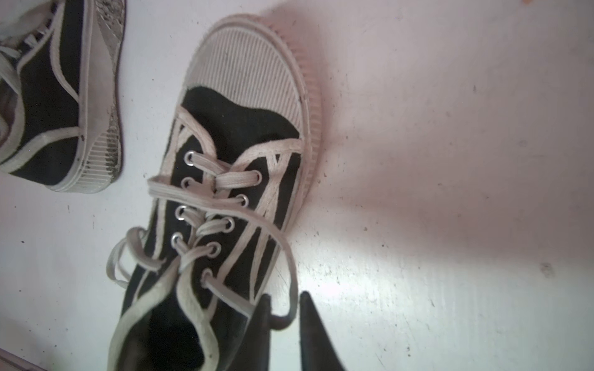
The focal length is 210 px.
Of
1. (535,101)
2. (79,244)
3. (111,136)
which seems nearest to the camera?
(535,101)

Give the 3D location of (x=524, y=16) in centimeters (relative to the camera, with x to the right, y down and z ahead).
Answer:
(12.1, -8.5, 11.8)

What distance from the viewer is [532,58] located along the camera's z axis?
0.118 meters

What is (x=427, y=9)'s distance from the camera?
0.429ft

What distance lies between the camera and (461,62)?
0.418ft

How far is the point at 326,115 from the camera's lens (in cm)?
15.0

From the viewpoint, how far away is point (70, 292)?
27.7cm

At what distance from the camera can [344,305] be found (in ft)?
0.518

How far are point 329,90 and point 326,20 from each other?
4.5 cm

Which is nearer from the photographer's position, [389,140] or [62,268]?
[389,140]

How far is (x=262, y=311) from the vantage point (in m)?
0.080

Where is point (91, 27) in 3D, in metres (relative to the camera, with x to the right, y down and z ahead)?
(-0.194, -0.139, 0.189)

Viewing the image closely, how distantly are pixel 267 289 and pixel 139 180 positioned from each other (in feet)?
0.572

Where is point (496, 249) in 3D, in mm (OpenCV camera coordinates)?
(115, 35, 128)

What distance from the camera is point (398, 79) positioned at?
0.450 ft

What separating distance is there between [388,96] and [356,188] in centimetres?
6.0

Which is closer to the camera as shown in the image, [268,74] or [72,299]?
[268,74]

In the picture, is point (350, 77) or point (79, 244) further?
point (79, 244)

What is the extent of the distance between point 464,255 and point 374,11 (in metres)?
0.154

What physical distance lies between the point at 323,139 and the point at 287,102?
0.121 feet

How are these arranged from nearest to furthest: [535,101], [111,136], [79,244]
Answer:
[535,101]
[111,136]
[79,244]

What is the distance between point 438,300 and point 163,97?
0.900ft

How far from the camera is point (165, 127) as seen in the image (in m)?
0.203
